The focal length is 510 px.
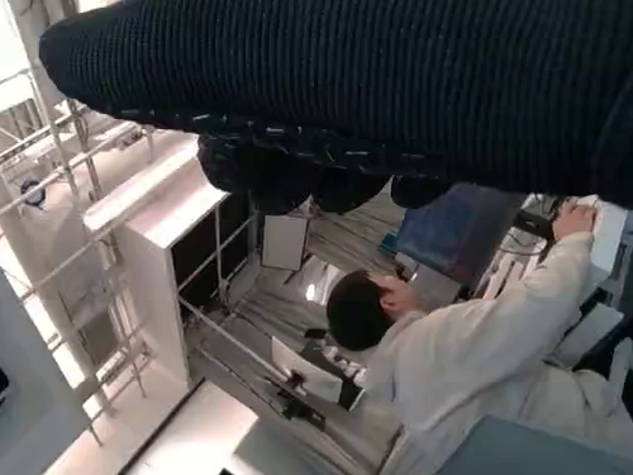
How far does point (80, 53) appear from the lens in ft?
0.270

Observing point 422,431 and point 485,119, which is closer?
point 485,119

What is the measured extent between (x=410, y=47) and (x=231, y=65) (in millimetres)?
26

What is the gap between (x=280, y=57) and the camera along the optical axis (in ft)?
0.231

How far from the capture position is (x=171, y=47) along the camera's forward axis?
76 mm

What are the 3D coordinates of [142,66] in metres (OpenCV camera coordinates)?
(-0.027, -0.027, 0.078)

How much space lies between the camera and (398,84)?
0.067 metres

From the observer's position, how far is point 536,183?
2.55 inches

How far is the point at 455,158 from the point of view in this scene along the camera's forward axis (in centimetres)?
6.9

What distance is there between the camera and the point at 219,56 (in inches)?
2.91

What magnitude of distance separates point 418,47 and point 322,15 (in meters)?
0.013

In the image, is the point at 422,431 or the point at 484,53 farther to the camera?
the point at 422,431

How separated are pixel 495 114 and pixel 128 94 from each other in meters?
0.056

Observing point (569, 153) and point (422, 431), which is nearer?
point (569, 153)

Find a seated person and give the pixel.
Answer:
[471,351]

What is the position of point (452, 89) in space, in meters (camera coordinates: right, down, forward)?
(0.017, -0.018, 0.065)

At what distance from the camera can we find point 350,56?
2.67 inches
